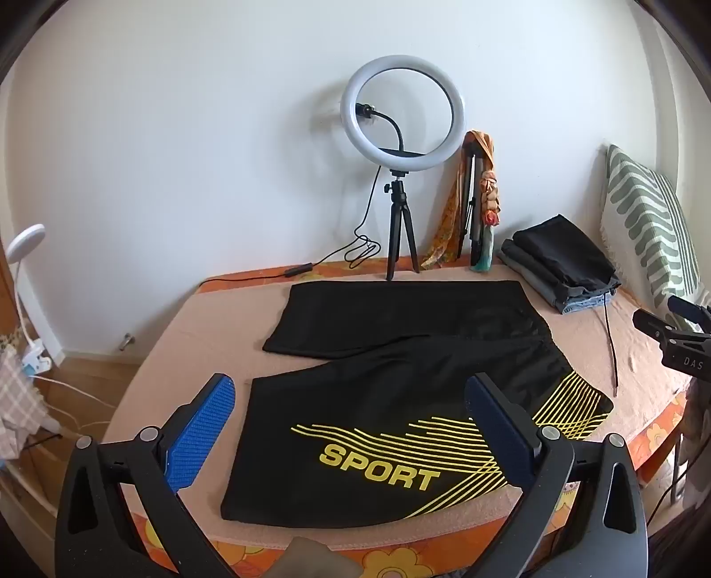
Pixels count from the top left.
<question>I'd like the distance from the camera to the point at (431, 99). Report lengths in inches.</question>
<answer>Approx. 19.2 in.</answer>
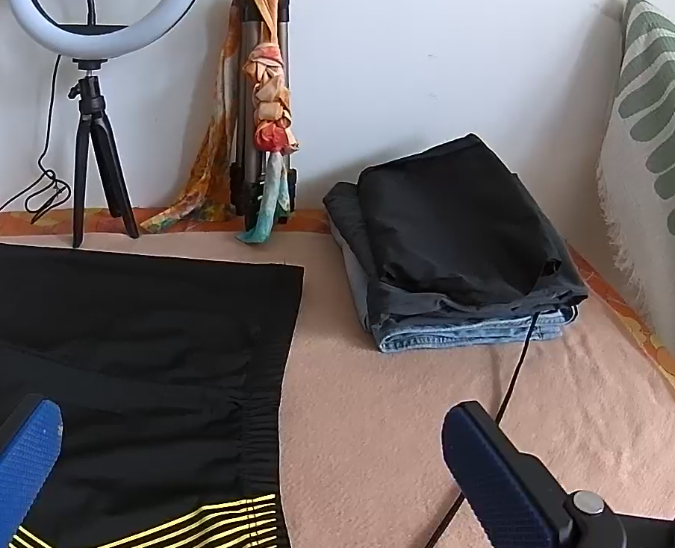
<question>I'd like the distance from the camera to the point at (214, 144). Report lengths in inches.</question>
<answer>Approx. 21.8 in.</answer>
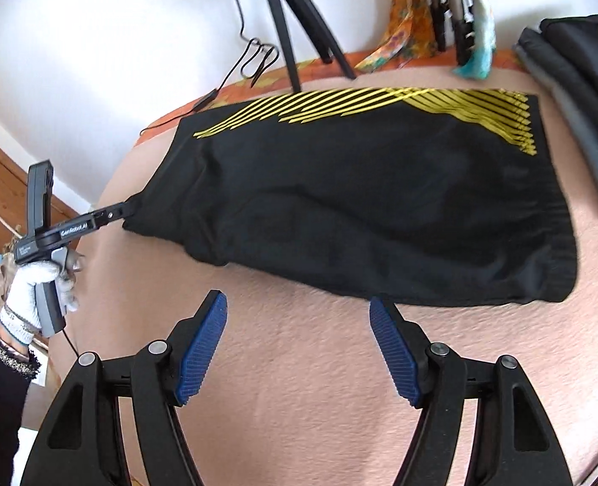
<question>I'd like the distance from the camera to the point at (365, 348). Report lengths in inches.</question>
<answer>Approx. 5.6 in.</answer>
